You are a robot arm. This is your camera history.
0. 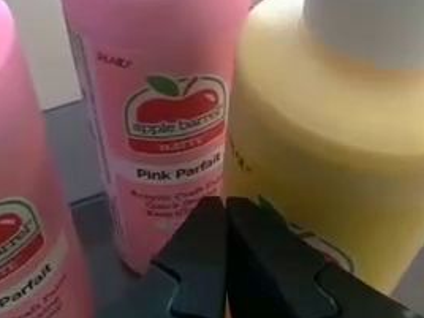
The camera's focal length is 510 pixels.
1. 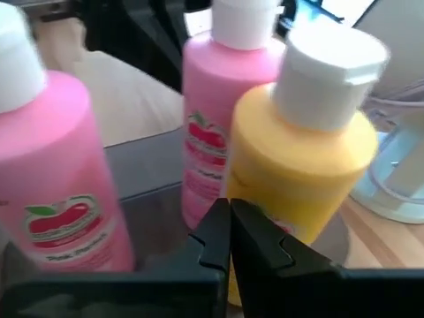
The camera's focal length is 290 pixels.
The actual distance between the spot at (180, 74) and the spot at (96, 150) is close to 8.6 cm.
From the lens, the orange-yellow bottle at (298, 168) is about 8.0 cm away.
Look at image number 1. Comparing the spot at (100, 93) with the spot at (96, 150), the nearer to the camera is the spot at (96, 150).
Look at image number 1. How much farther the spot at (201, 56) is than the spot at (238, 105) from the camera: 2.5 cm.
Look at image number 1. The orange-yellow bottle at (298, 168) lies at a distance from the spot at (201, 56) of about 6.9 cm.
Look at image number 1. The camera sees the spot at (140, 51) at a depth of 17.3 cm.
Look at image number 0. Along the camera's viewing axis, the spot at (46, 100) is 27.9 cm out.
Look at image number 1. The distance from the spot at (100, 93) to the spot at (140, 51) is 18.4 cm.
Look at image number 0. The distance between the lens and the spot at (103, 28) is 11.7 cm.
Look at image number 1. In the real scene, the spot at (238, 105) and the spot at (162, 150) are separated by 19.0 cm, point to point.
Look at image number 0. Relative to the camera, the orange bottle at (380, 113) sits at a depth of 7.6 cm.
